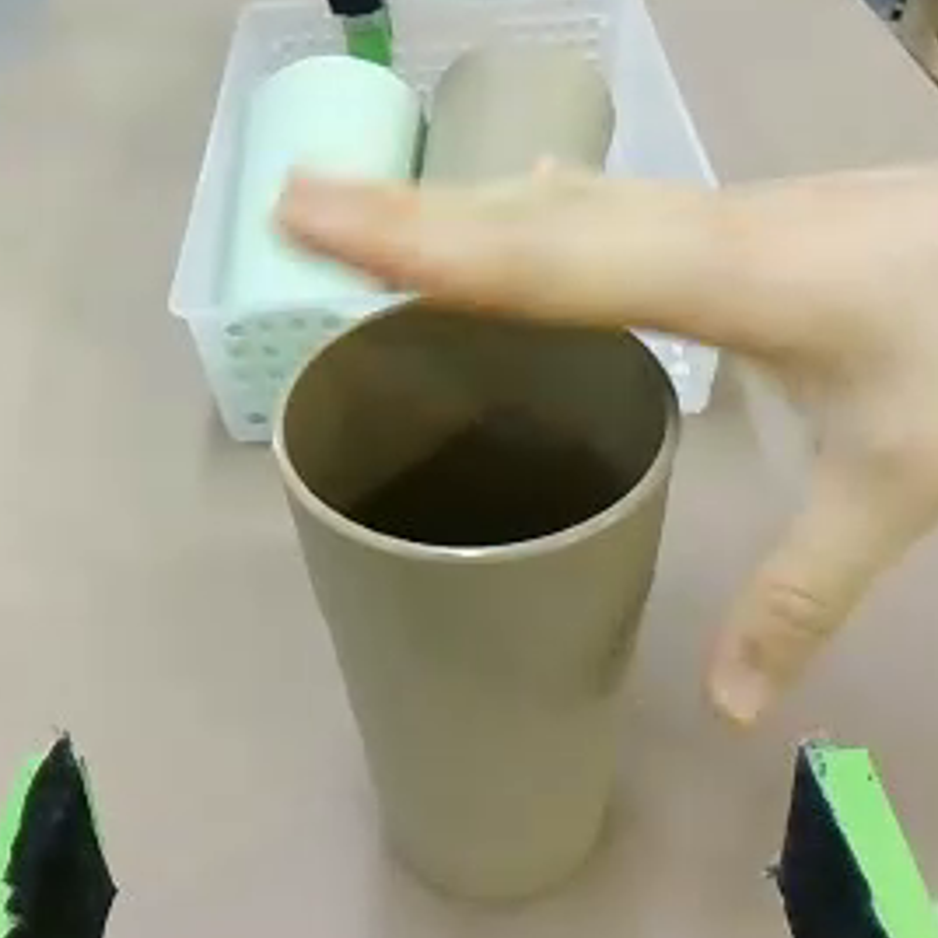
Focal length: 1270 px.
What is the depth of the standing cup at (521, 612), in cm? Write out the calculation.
Actual size ≈ 7.1 cm
Edges: (313, 586), (640, 627)
Size in the image = √((640 - 313)² + (627 - 586)²) = 330 px
Distance = focal length · actual size / size in the image = 1270 · 7.1 / 330 = 27.3 cm
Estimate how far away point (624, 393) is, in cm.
28.6
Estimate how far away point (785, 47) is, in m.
0.76
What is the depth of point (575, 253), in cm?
22.2
